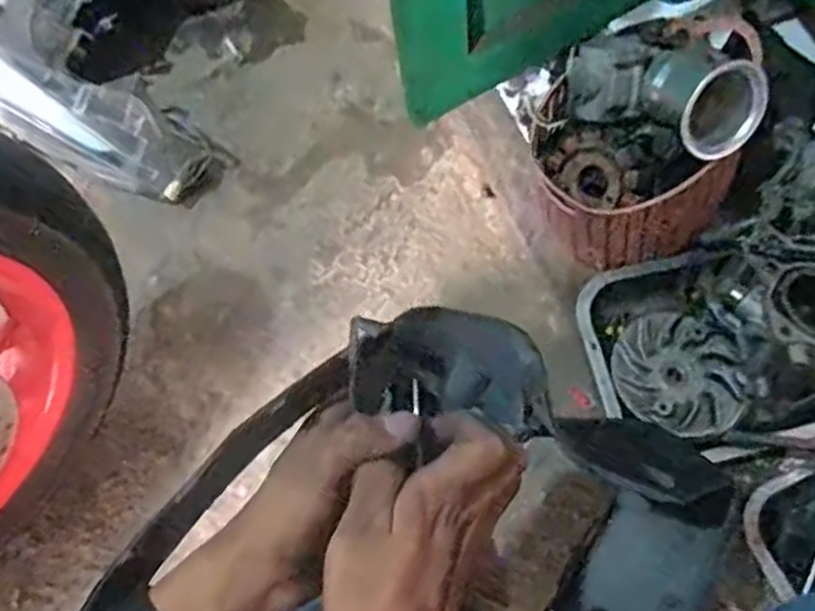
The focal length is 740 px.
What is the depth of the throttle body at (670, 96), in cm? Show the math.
Edges: (571, 59), (761, 121)
Physical span ~ 15.6 cm
Span in the image = sqrt((761 - 571)**2 + (121 - 59)**2) = 200 px
Depth = focal length * physical span / span in the image = 740 * 15.6 / 200 = 57.7 cm
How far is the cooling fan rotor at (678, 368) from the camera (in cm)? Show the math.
Edges: (611, 377), (746, 377)
Physical span ~ 11.3 cm
Span in the image = 746 - 611 = 135 px
Depth = focal length * physical span / span in the image = 740 * 11.3 / 135 = 61.9 cm
